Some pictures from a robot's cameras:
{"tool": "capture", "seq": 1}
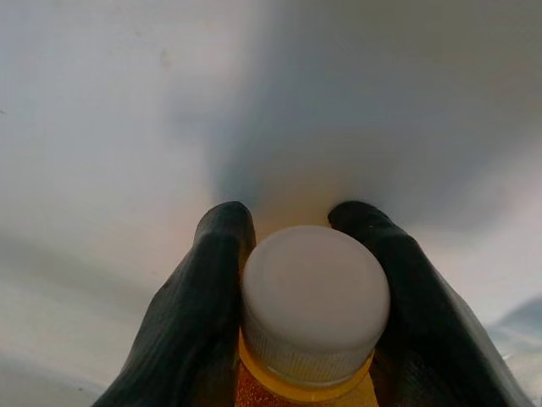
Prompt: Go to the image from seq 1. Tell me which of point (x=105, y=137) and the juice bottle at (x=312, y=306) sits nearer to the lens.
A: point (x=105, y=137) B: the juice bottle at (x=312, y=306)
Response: B

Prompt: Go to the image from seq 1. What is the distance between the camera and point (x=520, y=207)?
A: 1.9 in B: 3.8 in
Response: B

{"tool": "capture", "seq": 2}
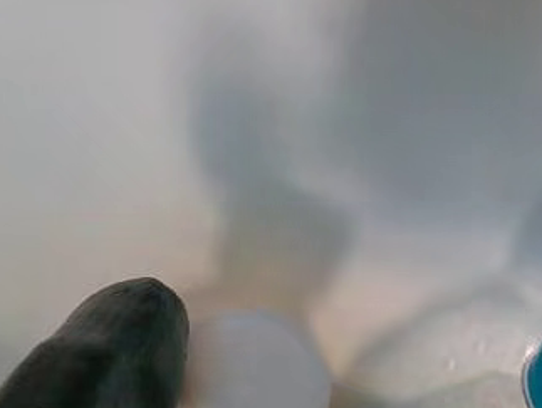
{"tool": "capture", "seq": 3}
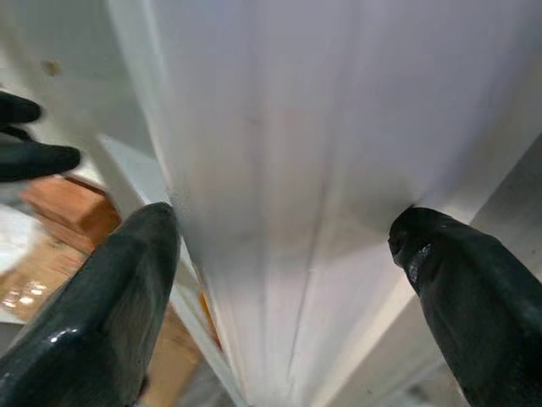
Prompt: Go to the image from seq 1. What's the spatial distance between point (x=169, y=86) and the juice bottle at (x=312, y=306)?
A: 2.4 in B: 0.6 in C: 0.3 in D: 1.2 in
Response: A

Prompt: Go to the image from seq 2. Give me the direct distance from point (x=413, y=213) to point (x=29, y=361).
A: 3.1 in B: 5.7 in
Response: A

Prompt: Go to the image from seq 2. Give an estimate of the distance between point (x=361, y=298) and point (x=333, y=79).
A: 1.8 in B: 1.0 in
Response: A

